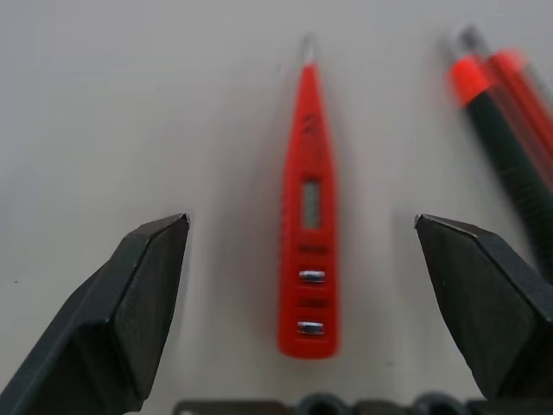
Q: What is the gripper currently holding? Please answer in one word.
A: Nothing
Q: From where this photo was taken, how far away is the point at column 510, row 147? Round it.
A: 12 cm
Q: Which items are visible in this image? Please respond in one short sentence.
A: A red tester pen, some blurred red and dark tools, and two black gripper fingers are visible on or above a pale surface.
Q: Can you tell how far the point at column 308, row 217 is from the camera? Round it.
A: 10 cm
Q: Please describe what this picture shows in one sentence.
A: The picture shows the open black fingers of a gripper on either side of a slim red tester pen lying on a pale surface, with blurred red and dark tools at the upper right.
Q: Of the two, the spot at column 474, row 58 and the spot at column 431, row 222, which one is farther back?
A: The spot at column 474, row 58
